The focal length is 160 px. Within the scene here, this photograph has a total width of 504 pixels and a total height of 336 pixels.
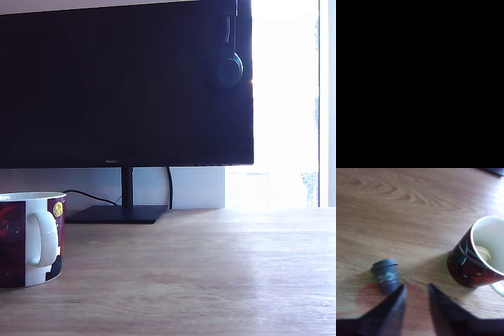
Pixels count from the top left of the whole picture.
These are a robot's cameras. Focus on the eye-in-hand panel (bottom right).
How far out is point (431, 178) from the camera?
344 millimetres

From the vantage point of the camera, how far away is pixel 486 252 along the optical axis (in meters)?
0.264

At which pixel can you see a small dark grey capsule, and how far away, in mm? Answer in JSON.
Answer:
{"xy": [386, 276], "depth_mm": 193}

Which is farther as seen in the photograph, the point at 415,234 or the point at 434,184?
the point at 434,184

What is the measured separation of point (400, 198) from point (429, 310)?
201 mm

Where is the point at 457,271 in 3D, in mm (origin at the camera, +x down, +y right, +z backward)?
(28, 52, -229)

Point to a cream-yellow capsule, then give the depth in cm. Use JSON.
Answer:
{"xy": [483, 253], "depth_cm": 26.6}

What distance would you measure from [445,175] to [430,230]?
0.519 feet

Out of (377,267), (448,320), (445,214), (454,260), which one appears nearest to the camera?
(448,320)

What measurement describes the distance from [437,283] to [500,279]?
3.31 inches

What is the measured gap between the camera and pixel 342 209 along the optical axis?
252 mm

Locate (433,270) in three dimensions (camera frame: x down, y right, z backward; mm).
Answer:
(29, 21, -249)

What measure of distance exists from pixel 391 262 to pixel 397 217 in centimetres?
10.5

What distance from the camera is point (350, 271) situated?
0.213 meters

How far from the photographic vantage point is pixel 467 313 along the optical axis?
8.4cm

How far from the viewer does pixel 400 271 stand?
0.233 m

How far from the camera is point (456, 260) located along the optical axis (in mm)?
224

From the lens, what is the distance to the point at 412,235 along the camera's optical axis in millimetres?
267

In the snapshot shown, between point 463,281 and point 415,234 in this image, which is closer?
point 463,281
